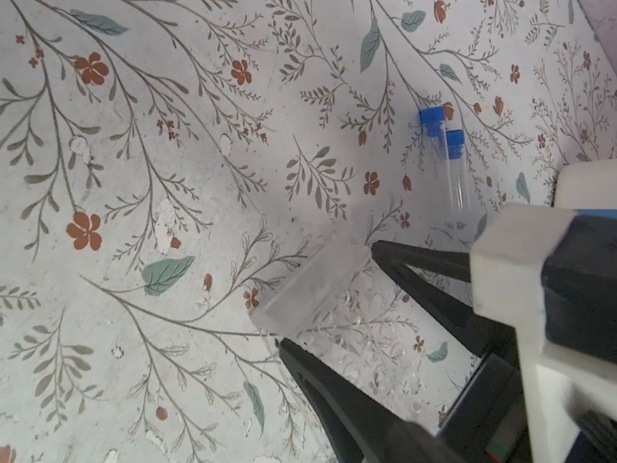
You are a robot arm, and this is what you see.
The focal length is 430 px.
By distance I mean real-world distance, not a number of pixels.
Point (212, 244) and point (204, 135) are 5.9 centimeters apart.
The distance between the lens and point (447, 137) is 37.1 centimeters.
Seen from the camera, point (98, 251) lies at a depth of 19.7 centimeters.
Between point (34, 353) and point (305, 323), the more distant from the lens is point (305, 323).
